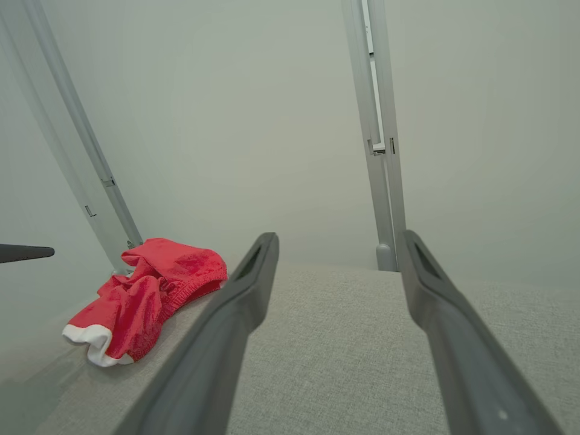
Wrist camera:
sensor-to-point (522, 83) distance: 46.6 centimeters
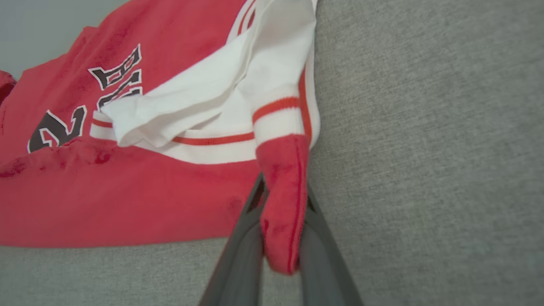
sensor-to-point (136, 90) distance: 17.8 centimeters
